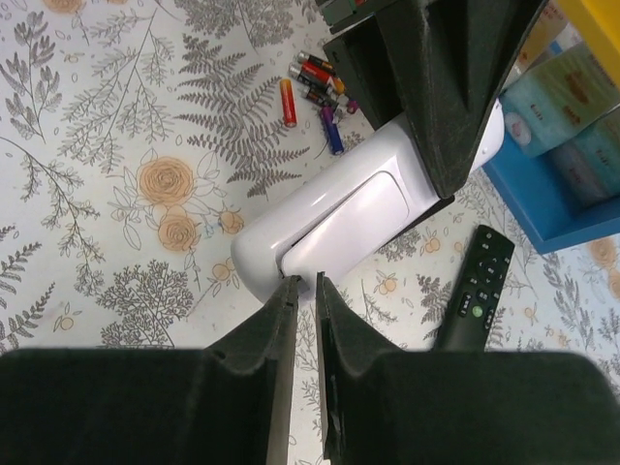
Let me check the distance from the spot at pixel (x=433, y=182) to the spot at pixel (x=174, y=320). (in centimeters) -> Straight line: 19.1 centimeters.
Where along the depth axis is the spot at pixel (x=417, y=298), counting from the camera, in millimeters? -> The depth is 314 millimeters.
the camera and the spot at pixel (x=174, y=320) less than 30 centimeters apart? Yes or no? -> yes
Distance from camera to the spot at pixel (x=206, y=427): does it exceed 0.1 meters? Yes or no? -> no
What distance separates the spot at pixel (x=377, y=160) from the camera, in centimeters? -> Its depth is about 15.4 centimeters.
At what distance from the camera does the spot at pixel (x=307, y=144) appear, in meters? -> Maybe 0.326 meters.
